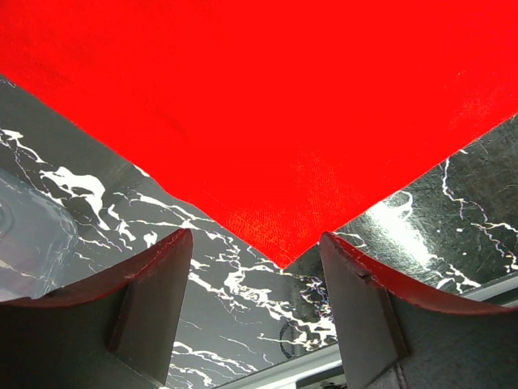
How far is the red cloth near (283, 97) laterally from where the fingertips are? Tell me briefly.
It comes to 1.4 centimetres to the right.
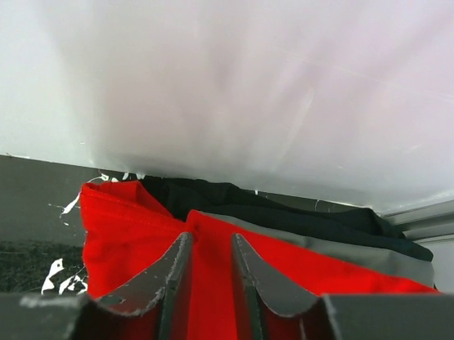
How far is the red shirt near (125, 237) laterally from where the fingertips are? Tell me briefly.
It comes to 4.7 centimetres to the left.
